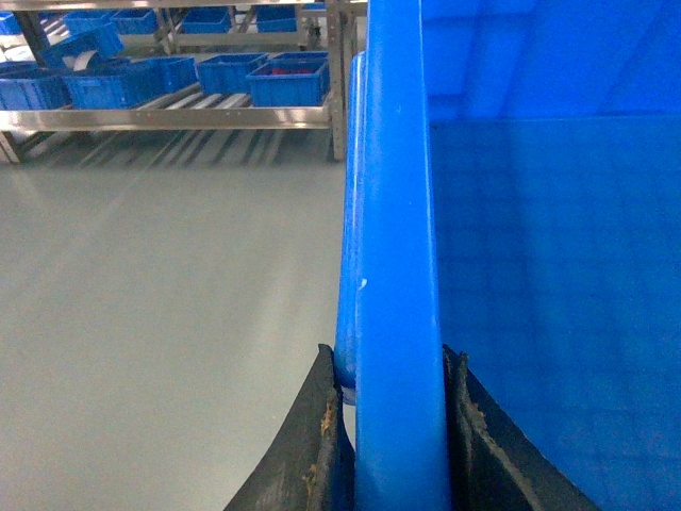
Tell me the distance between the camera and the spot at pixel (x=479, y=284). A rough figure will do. 250 mm
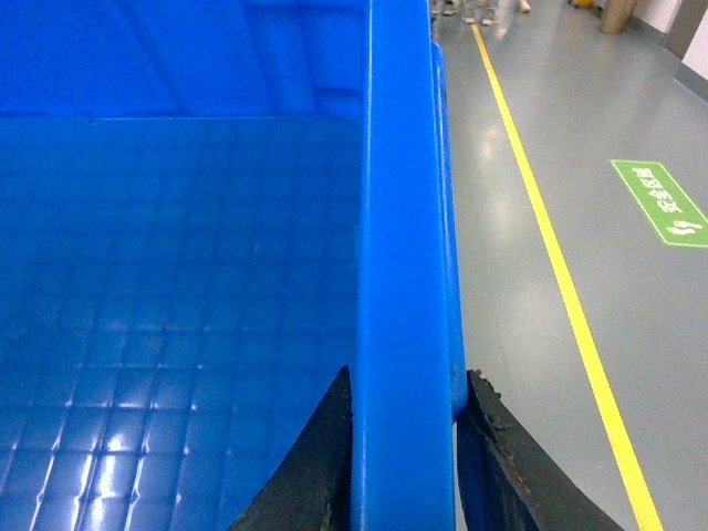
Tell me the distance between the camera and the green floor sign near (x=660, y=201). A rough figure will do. 1968 mm
